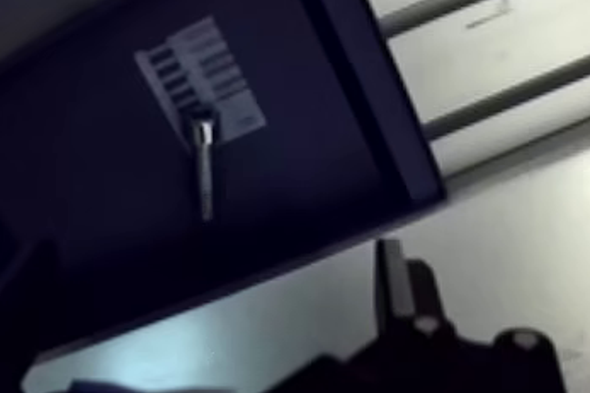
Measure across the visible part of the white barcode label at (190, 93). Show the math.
True size ≈ 3.4 cm
Opposite edges: (164, 108), (238, 69)
Size in the image = √((238 − 164)² + (108 − 69)²) = 84 px
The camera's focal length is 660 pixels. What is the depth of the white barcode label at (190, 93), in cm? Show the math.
Depth = focal length × true size ÷ size in the image = 660 × 3.4 ÷ 84 = 26.7 cm
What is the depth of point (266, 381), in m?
0.328
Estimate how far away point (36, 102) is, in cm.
25.4
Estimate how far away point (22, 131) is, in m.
0.260
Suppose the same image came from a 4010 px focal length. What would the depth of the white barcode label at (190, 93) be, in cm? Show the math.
Depth = focal length × true size ÷ size in the image = 4010 × 3.4 ÷ 84 = 162.3 cm
